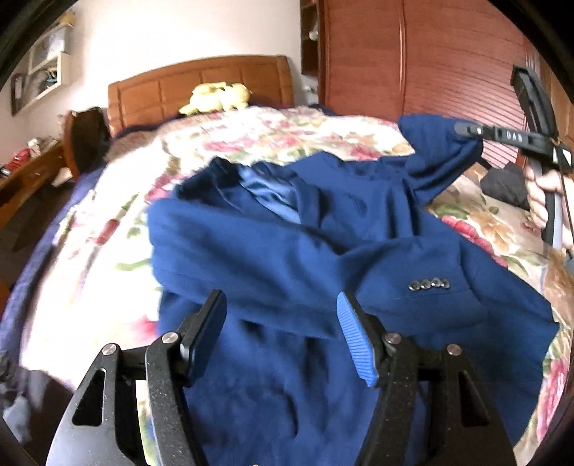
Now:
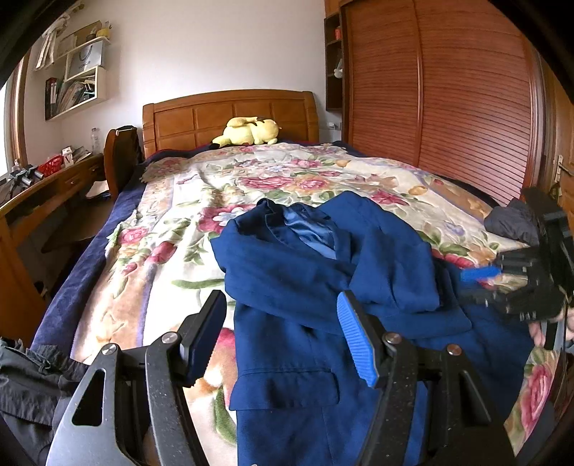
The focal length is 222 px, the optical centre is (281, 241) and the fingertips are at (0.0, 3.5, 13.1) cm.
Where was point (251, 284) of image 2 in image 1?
[175, 263]
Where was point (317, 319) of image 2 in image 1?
[265, 311]
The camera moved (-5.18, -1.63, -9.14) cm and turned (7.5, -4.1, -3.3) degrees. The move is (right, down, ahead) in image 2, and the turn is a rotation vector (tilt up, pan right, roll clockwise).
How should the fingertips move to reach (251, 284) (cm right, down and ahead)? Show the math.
Match in image 1: (175, 263)
Lens distortion: too large to triangulate
Estimated depth: about 29.6 cm
Right of the camera: about -4.0 cm
Down from the camera: about 5.9 cm
From the fingertips = (right, down, depth) - fingertips = (-4.0, 5.9, 29.6) - (0.0, 3.5, 13.1) = (-4.0, 2.4, 16.5) cm
Between the fingers? no
